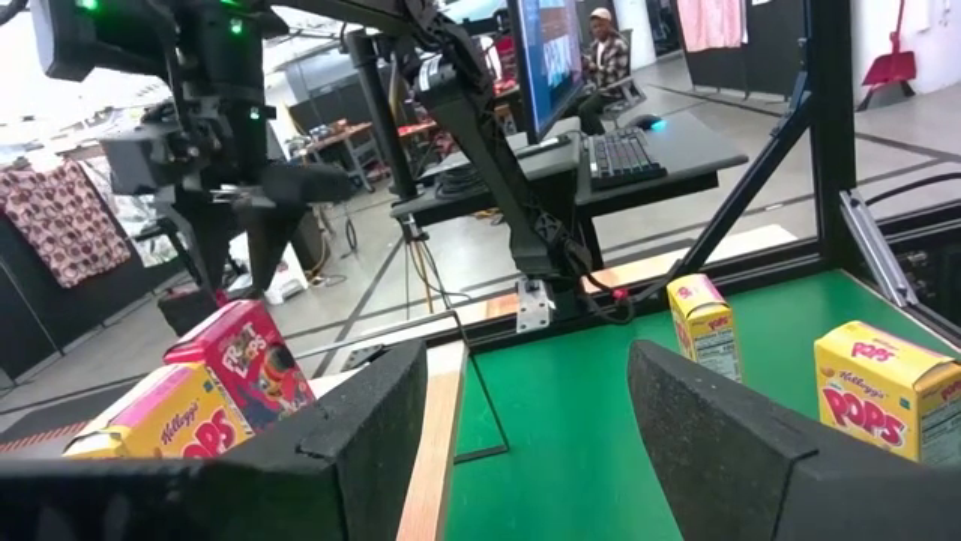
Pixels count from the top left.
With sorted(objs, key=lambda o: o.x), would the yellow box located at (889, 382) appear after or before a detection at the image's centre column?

after

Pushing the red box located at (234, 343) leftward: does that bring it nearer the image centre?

no

